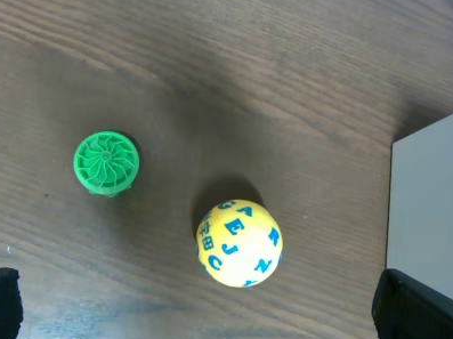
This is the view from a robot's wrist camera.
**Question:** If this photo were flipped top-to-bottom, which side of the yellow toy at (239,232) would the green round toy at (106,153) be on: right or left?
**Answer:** Left

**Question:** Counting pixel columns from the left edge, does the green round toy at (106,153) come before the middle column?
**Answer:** Yes

